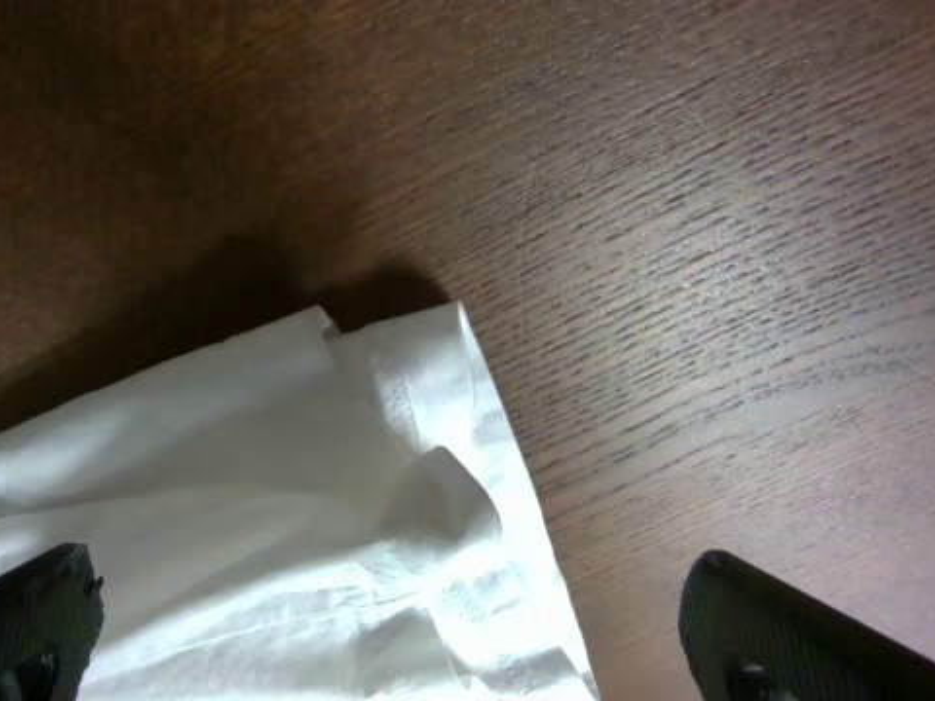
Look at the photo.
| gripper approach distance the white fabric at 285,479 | 0.046 meters |
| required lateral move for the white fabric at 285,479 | Left |
